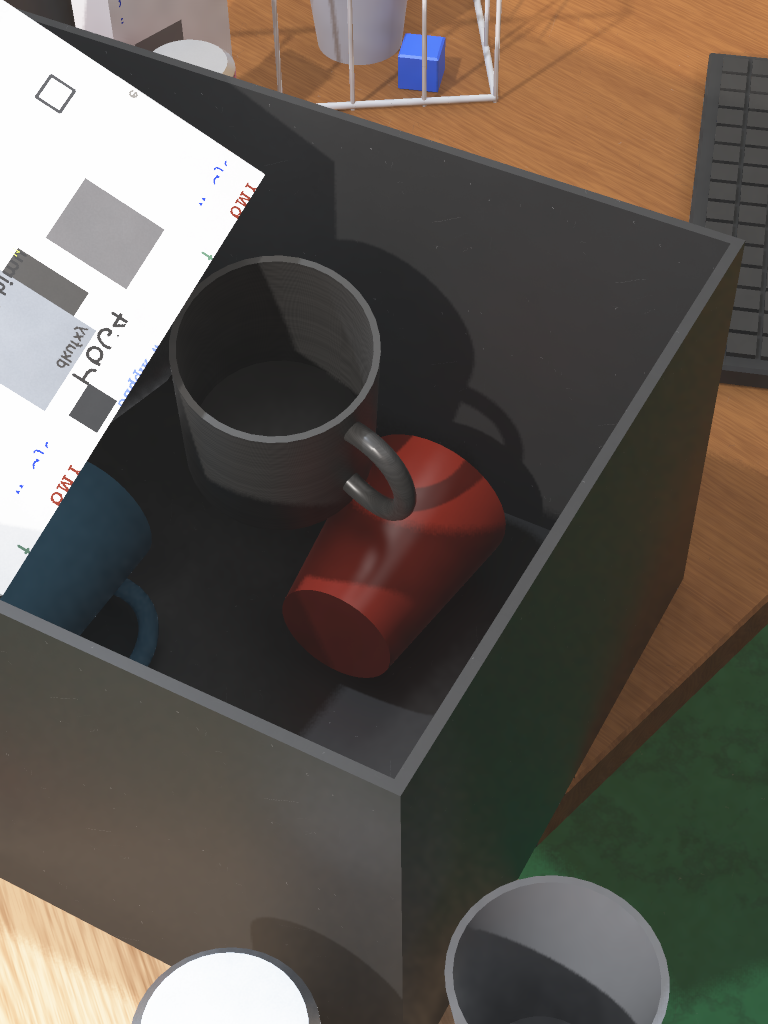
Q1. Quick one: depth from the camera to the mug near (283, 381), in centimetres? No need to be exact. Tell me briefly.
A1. About 84 cm.

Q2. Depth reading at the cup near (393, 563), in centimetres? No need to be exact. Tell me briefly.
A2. Around 80 cm.

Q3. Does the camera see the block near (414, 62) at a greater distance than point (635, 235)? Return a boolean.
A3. true

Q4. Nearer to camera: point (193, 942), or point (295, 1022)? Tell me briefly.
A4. The closer one is point (295, 1022).

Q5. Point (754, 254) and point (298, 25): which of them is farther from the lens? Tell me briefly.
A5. That would be point (298, 25).

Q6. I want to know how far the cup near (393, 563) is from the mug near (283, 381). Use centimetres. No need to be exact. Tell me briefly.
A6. Somewhere around 11 cm.

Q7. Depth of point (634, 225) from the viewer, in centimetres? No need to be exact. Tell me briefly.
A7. Approximately 73 cm.

